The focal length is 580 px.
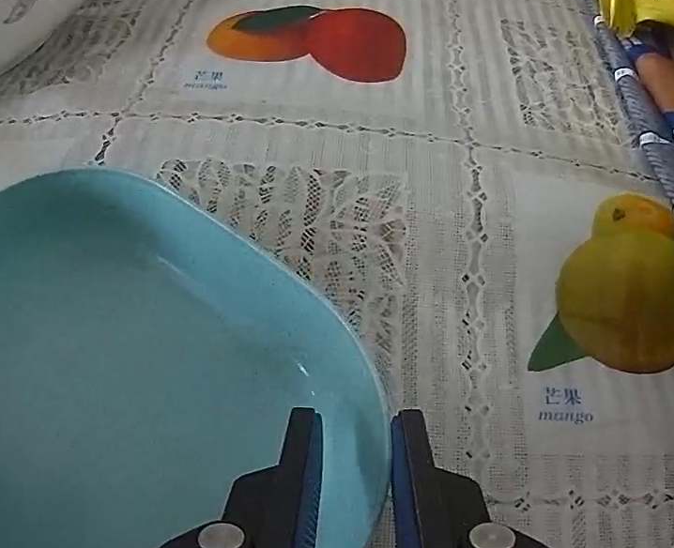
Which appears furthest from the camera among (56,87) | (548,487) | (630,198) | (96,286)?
(56,87)

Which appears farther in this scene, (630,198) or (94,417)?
(630,198)

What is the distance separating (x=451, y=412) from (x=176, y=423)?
0.238 ft

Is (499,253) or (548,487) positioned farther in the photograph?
(499,253)

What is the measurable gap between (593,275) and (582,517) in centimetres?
7.5

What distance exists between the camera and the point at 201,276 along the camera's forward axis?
0.516ft

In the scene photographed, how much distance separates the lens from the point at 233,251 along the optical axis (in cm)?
14.6

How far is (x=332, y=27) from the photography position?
0.233 metres

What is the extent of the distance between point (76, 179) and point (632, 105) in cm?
21.1

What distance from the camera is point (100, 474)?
0.135 m

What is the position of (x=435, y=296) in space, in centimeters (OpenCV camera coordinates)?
(2.8, 0.7, 16.6)

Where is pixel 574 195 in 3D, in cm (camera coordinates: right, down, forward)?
(8.1, -2.7, 18.6)

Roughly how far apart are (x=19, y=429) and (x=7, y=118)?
0.128 m

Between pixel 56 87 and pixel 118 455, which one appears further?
pixel 56 87

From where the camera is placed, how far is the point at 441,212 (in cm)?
18.1

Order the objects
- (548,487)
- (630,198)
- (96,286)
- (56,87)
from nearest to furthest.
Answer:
(548,487) < (96,286) < (630,198) < (56,87)

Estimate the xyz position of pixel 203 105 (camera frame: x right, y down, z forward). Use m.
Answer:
(-0.049, -0.062, 0.203)

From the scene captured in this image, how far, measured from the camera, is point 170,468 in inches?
5.41

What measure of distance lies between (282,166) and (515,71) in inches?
4.38

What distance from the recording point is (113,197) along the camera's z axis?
15.6 cm

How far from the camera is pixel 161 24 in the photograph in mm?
233

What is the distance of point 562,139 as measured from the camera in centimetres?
20.4

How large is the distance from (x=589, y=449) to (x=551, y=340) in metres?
0.034
